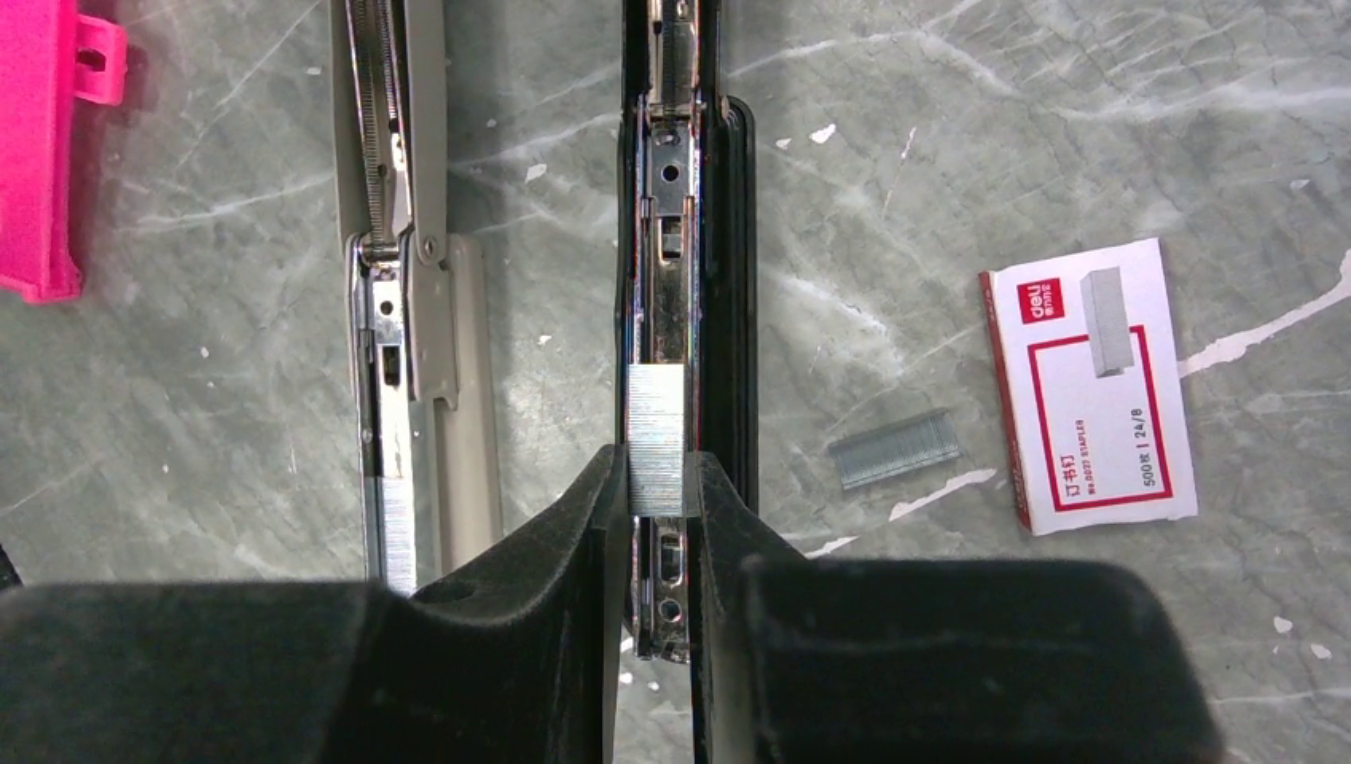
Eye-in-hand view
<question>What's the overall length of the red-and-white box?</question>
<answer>~6.7 centimeters</answer>
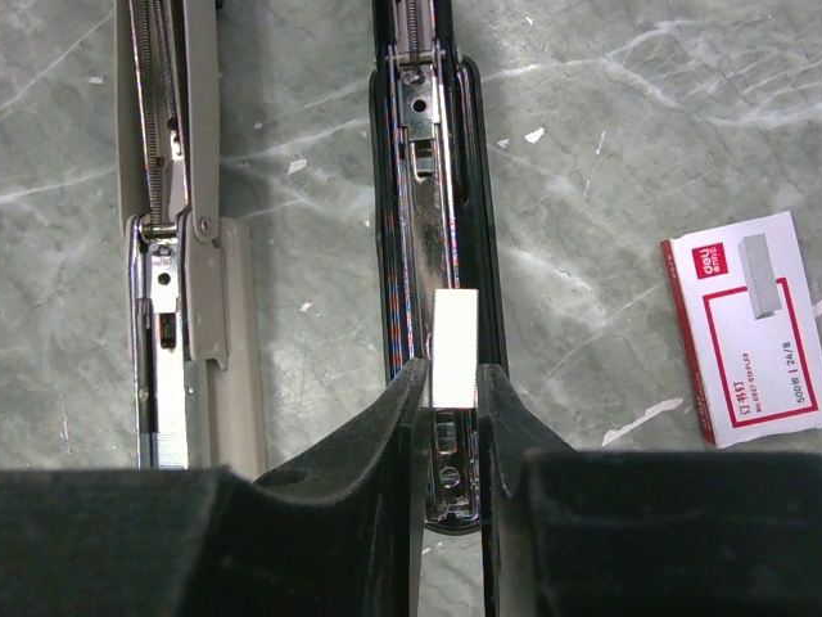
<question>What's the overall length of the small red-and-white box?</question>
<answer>~6.6 centimeters</answer>
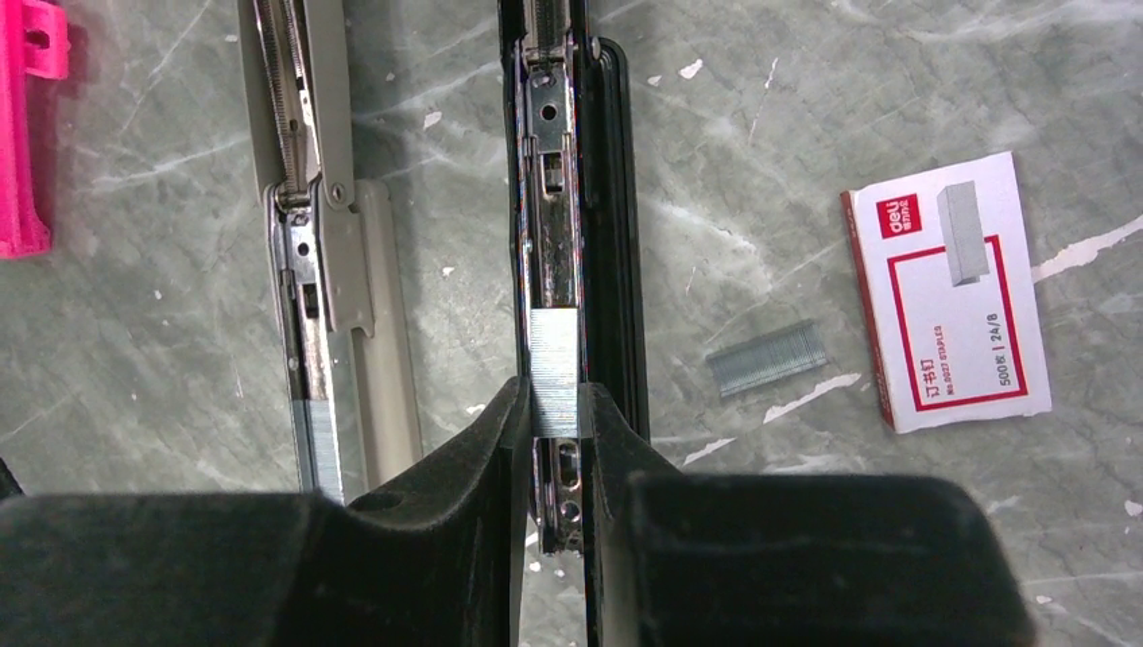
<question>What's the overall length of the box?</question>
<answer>~6.6 centimeters</answer>
